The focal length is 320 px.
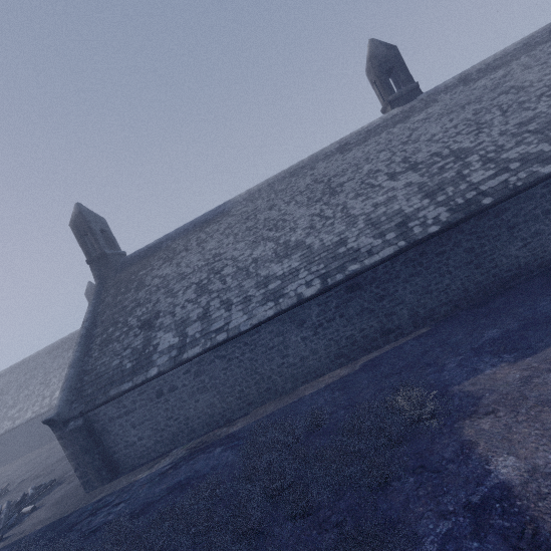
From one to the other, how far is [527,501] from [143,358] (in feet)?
41.3

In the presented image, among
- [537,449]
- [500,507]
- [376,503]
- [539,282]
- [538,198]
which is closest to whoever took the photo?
[500,507]

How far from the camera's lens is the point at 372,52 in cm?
1706

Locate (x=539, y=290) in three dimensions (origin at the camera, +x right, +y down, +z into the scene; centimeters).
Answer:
(798, 45, 929)

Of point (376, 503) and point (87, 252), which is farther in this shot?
point (87, 252)

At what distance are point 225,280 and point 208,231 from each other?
14.3 ft

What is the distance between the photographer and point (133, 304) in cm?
1587

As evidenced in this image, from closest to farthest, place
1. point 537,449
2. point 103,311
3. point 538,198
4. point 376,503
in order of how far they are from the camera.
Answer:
point 537,449 < point 376,503 < point 538,198 < point 103,311

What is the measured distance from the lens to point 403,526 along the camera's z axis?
13.7 ft

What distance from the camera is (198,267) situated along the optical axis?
50.8 ft

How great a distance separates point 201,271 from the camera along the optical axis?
1520 cm

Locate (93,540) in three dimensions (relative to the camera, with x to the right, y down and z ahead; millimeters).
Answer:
(-4456, 6525, 8223)

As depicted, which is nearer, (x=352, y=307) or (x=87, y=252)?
(x=352, y=307)

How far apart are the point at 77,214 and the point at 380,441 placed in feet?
64.3

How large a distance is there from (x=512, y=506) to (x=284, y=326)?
27.4ft

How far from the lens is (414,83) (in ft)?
54.9

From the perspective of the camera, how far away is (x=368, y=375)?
9808mm

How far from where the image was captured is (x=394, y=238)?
1138 centimetres

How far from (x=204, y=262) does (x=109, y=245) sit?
25.8 ft

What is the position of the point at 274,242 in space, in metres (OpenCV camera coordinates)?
(-0.02, -1.47, 14.20)

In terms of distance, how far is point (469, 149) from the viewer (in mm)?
12646

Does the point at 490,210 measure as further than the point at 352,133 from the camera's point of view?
No

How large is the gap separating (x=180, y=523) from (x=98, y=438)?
25.8ft
